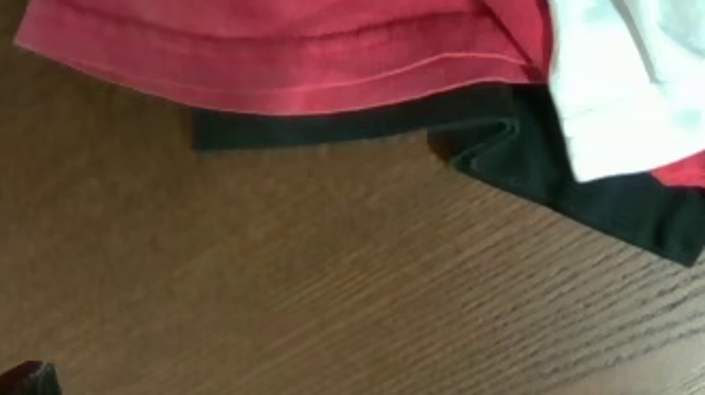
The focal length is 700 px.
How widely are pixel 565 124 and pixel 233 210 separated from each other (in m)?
0.099

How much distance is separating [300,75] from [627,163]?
0.310 ft

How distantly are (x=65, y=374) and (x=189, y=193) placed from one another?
0.068 m

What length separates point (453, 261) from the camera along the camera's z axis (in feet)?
0.685

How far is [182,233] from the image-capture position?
21.2cm

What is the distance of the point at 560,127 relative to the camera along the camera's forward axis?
186mm

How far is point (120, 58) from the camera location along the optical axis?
7.99 inches

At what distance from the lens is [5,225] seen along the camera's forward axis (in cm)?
21.5

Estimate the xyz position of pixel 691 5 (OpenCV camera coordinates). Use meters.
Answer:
(0.086, -0.049, 0.168)

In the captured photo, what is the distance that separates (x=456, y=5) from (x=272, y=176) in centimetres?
7.3

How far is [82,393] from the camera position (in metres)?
0.220

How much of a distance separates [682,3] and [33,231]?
0.195 metres

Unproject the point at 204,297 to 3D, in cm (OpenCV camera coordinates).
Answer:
(-4.4, 3.0, 21.4)

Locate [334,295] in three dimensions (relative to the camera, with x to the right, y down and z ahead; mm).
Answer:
(-5, 29, 212)

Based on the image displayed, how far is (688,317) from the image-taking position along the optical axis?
0.207m

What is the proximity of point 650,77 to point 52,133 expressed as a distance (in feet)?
0.563

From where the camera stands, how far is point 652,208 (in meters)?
0.197

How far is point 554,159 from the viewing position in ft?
0.644
